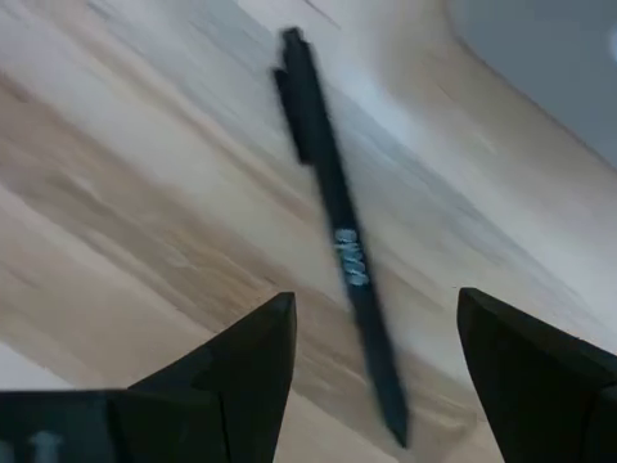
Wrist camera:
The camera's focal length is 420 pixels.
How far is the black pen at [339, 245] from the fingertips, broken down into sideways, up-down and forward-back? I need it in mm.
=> left by 9 / up by 7 / forward by 28
